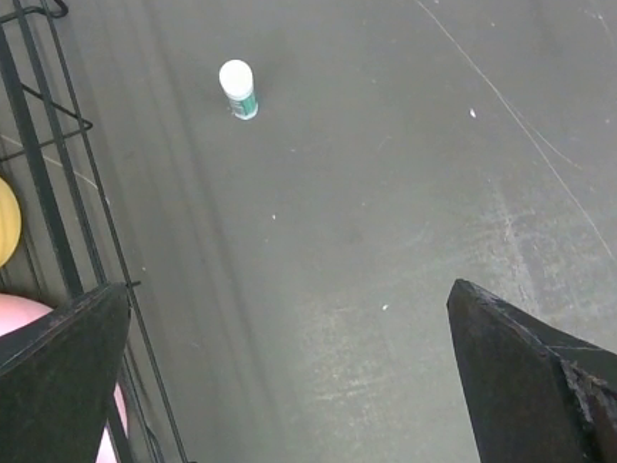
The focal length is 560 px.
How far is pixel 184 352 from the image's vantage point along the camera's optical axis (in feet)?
1.361

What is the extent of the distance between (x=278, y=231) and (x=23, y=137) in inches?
7.85

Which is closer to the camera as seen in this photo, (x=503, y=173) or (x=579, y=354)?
(x=579, y=354)

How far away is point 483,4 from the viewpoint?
0.426 meters

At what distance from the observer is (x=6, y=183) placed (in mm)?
408

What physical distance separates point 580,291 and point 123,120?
36.8cm

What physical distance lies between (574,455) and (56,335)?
0.092m

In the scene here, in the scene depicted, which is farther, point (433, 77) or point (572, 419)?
point (433, 77)

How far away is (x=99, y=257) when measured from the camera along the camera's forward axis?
41.3cm

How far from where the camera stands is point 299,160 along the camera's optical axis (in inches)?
16.54

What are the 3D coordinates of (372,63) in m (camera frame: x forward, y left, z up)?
(0.423, -0.048, 0.128)

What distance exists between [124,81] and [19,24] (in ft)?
0.299

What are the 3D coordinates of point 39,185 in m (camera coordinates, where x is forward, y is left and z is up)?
(0.264, 0.131, 0.022)

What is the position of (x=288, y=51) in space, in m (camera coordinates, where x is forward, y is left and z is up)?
(0.421, 0.016, 0.137)

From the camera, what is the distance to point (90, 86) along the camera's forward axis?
1.363 feet

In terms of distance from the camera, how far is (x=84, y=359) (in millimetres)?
117

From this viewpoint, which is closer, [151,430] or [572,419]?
[572,419]

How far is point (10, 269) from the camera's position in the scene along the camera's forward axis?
1.335 ft

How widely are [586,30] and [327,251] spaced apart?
0.259 meters

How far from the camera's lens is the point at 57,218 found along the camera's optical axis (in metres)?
0.270
